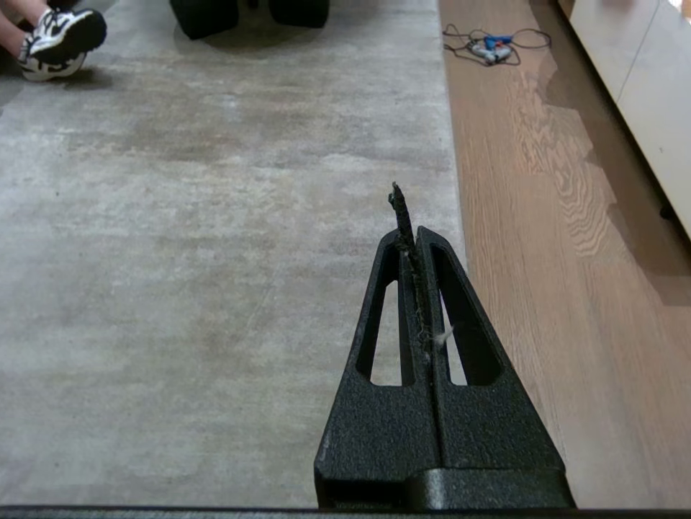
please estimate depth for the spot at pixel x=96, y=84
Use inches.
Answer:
65.5 inches
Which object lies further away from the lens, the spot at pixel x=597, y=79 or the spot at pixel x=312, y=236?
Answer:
The spot at pixel x=597, y=79
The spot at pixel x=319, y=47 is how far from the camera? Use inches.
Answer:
70.6 inches
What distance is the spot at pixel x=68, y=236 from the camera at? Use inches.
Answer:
46.6 inches
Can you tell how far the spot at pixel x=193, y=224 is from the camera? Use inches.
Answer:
47.1 inches
